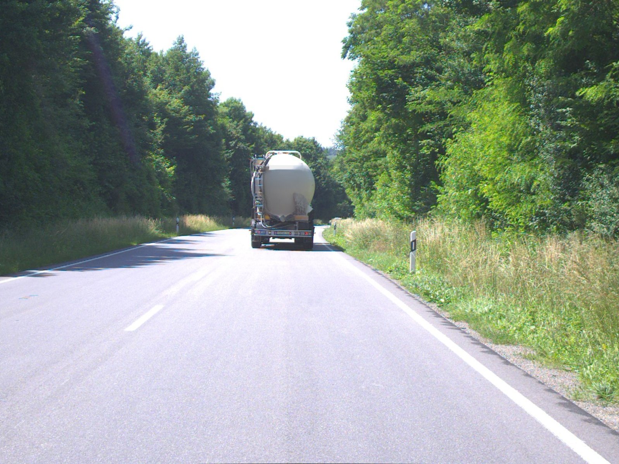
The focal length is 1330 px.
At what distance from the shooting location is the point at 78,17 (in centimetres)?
4822

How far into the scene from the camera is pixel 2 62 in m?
41.7

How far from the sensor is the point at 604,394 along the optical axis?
36.3 feet

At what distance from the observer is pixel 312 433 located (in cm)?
905

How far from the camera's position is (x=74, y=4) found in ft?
141

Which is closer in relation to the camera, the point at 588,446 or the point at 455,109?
the point at 588,446

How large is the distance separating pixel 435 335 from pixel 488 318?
2.40 metres

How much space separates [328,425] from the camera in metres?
9.53

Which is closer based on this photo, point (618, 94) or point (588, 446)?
point (588, 446)

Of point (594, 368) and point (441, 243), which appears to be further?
point (441, 243)

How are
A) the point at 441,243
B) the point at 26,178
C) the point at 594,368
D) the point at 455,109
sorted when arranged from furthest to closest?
the point at 455,109
the point at 26,178
the point at 441,243
the point at 594,368

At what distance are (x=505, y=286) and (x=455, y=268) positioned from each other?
24.7 feet

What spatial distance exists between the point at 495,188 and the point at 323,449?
101ft

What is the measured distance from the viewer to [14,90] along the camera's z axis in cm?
4866

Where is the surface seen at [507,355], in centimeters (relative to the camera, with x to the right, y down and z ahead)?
(210, 131, 1408)

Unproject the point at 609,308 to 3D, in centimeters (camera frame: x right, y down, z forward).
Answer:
(329, 84, 1458)

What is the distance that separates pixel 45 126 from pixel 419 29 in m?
16.9

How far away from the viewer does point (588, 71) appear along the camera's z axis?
1236 inches

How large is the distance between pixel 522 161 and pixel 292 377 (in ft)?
79.2

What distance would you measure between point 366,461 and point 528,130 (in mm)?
27277

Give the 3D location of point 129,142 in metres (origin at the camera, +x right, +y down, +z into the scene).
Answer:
(-10.64, -5.24, 78.25)

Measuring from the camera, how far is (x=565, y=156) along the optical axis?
104 ft

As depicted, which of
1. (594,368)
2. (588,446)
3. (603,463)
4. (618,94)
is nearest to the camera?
(603,463)
